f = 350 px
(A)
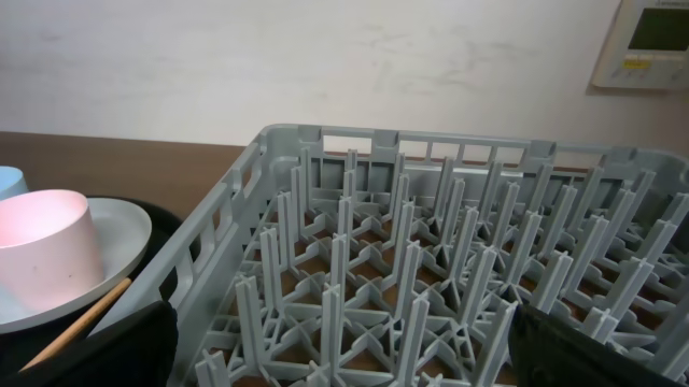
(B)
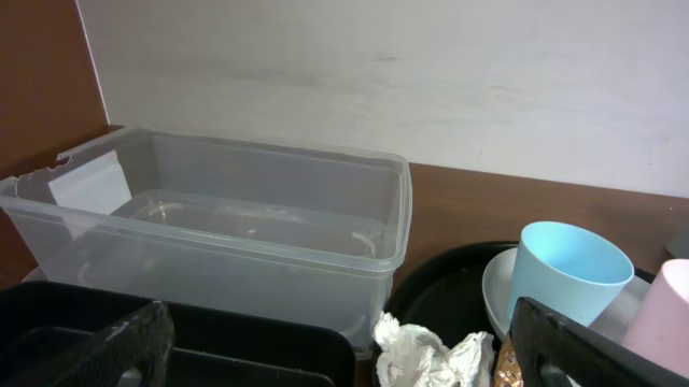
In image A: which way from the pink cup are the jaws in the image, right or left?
right

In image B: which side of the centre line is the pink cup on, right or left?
right

